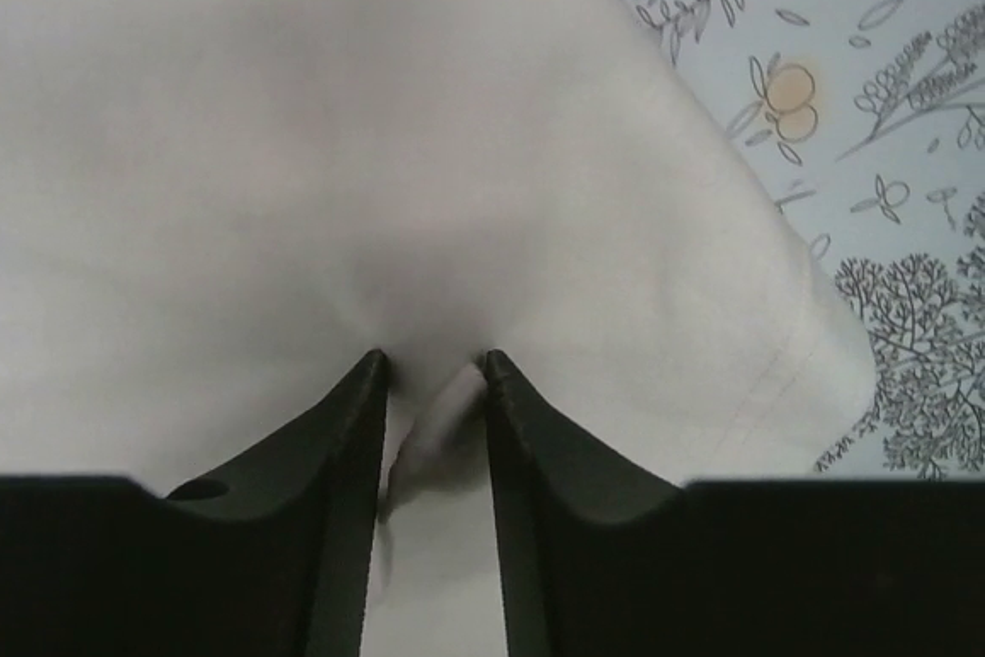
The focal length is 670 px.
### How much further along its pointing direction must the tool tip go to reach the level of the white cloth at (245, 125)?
2.9 centimetres

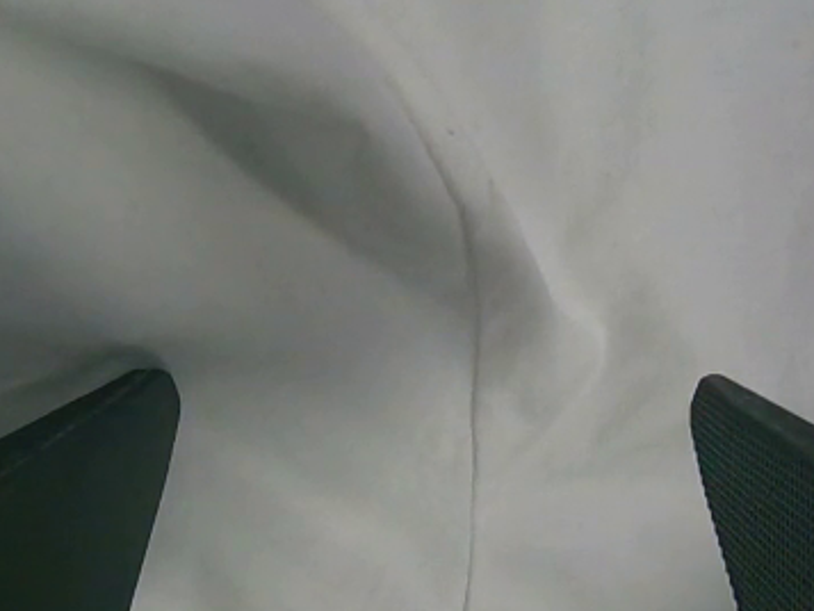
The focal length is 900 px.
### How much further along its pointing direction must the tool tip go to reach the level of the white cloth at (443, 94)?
4.4 centimetres

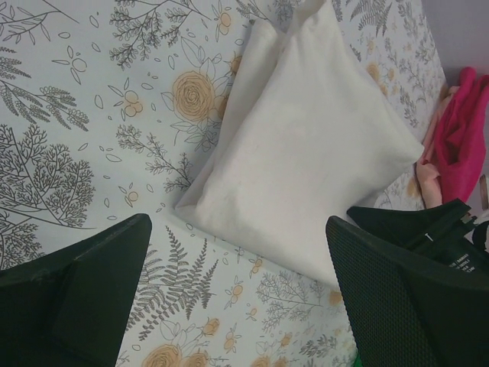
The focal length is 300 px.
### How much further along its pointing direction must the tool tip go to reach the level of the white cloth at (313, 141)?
14.1 centimetres

